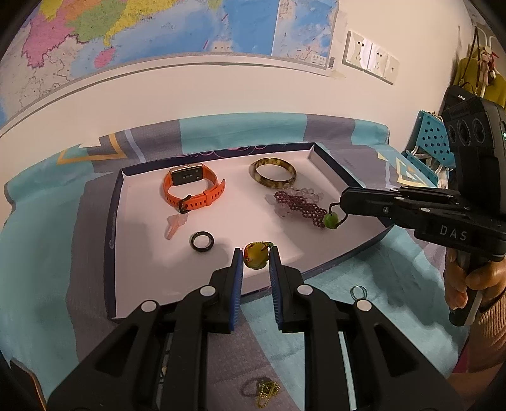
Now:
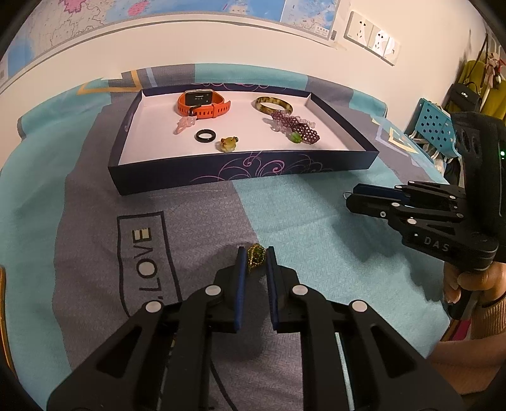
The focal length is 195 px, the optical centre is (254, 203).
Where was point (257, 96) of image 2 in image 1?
[255, 159]
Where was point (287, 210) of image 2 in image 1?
hidden
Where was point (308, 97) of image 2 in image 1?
[311, 149]
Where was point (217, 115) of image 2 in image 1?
[212, 202]
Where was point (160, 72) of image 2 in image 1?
[140, 135]
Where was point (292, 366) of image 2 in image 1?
out of view
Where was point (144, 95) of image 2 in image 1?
[126, 176]
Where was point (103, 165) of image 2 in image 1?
[98, 284]
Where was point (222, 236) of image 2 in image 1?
[238, 369]
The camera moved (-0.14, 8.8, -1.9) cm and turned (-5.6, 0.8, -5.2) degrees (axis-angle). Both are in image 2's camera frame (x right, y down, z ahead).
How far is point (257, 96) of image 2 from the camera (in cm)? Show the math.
Match in image 1: (255, 159)
Lens distortion: too large to triangulate
Depth by eye ≈ 29.1 cm
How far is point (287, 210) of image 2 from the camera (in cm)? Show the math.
Match in image 1: hidden, so can't triangulate
Depth by eye ≈ 16.2 cm
